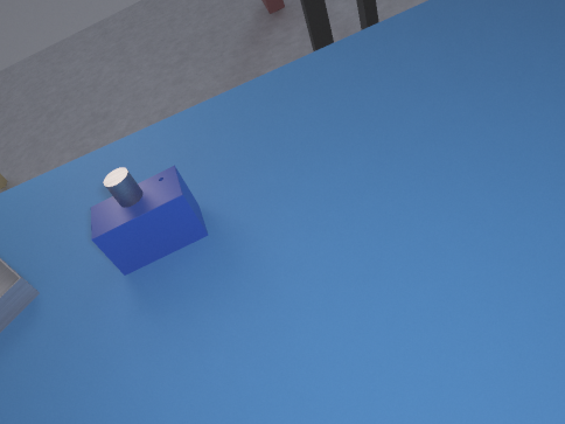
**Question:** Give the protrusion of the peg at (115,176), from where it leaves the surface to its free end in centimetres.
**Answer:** ~2.7cm

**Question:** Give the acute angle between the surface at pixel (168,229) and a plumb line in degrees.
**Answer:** ~0 deg

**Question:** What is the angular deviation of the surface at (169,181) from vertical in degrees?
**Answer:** ~90 deg

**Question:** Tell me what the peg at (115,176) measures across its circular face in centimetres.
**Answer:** ~2.5cm

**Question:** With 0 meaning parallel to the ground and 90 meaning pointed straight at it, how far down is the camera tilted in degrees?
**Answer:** ~42 deg

